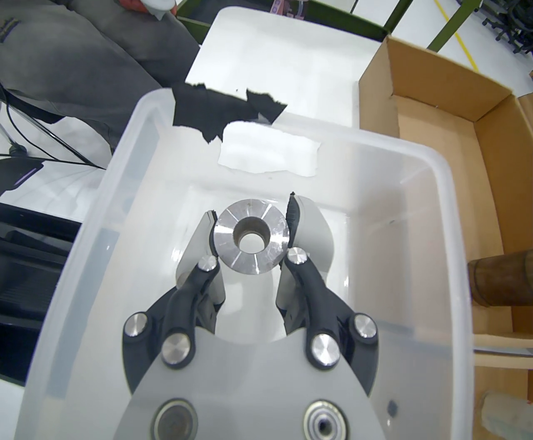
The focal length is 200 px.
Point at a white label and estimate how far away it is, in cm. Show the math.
Position in the image: (269, 152)
Edges: (223, 141), (317, 161)
Size in pixels = sqrt((317 - 223)^2 + (161 - 141)^2) = 96 px
Actual size ≈ 7.0 cm
Depth = focal length * actual size / size in pixels = 200 * 7.0 / 96 = 14.6 cm
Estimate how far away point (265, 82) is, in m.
0.27
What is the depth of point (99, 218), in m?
0.09
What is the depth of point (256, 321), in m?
0.17
